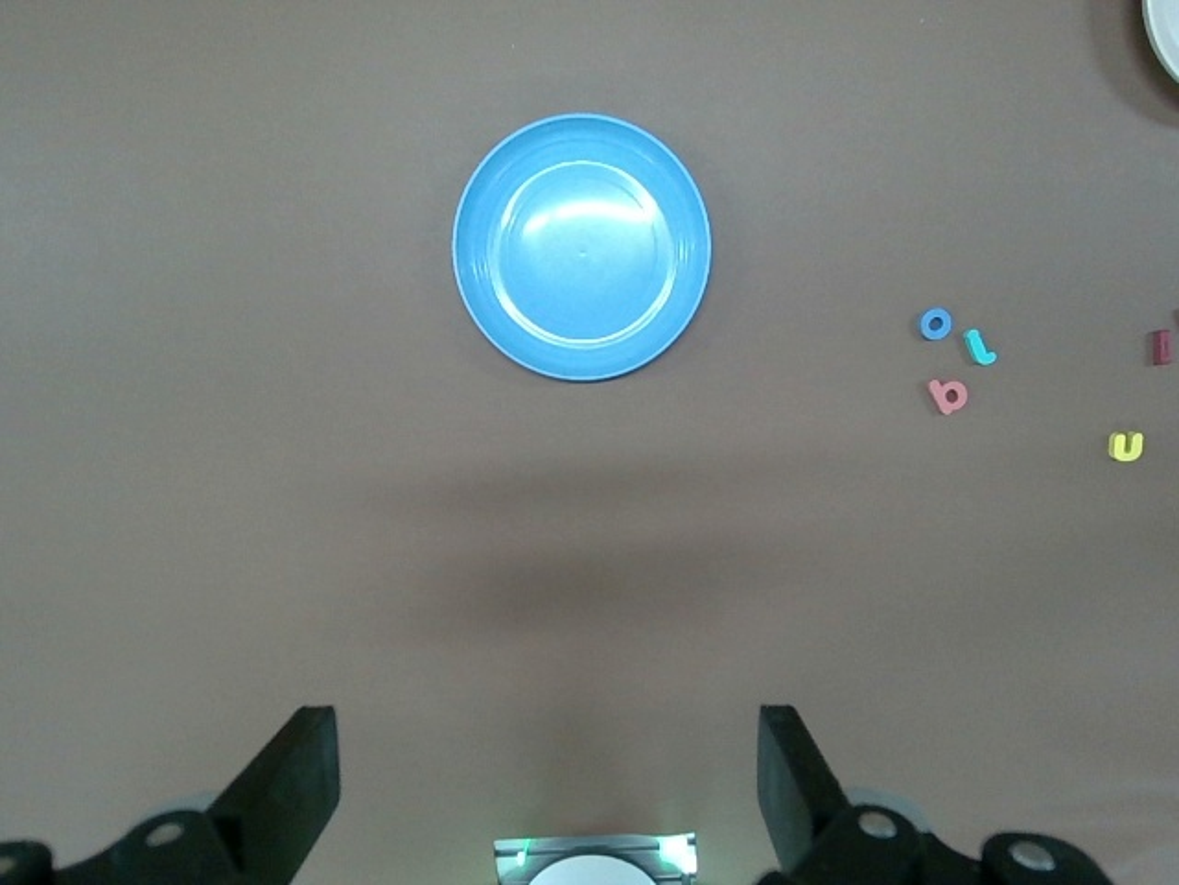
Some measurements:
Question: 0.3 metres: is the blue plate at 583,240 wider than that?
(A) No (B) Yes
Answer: A

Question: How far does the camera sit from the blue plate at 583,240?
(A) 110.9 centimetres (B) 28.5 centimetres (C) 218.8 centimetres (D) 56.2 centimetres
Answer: D

